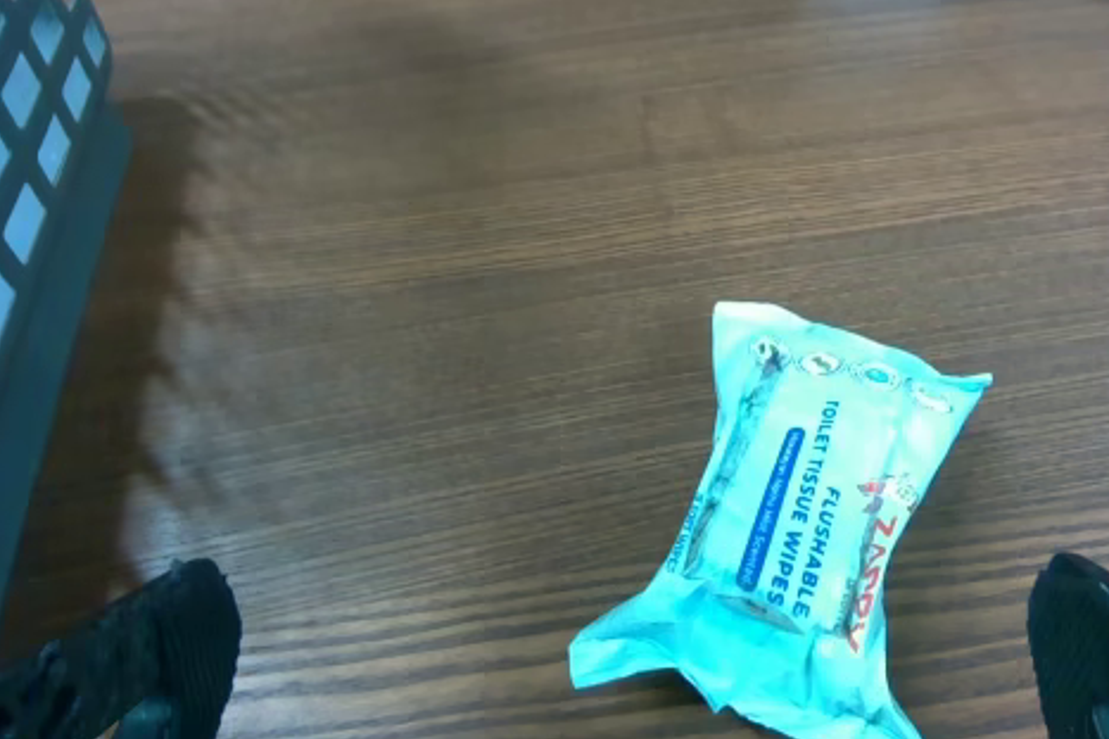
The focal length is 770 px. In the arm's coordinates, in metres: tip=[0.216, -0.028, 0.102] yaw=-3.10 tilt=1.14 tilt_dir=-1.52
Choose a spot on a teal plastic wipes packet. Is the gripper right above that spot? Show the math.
Teal plastic wipes packet: pixel (756, 614)
Going straight down, the gripper lands: below the picture
Error right in the picture: about 0.025 m
Error up in the picture: about 0.025 m
Picture right, in the arm's axes = (cos(yaw), sin(yaw)) = (cos(-3.10), sin(-3.10)) = (-0.999, -0.042)
Picture up, in the arm's axes = (-sin(yaw), cos(yaw)) = (0.042, -0.999)
Move = error right * picture right + error up * picture up = 0.025 * (-0.999, -0.042) + 0.025 * (0.042, -0.999) = (-0.024, -0.026) m
New position = tip + move = (0.216, -0.028) + (-0.024, -0.026) = (0.192, -0.054) m
Distance to move = sqrt((-0.024)^2 + (-0.026)^2) = 0.035 m
Lined up (within 0.02 m)? 0.035 >= 0.02, so no
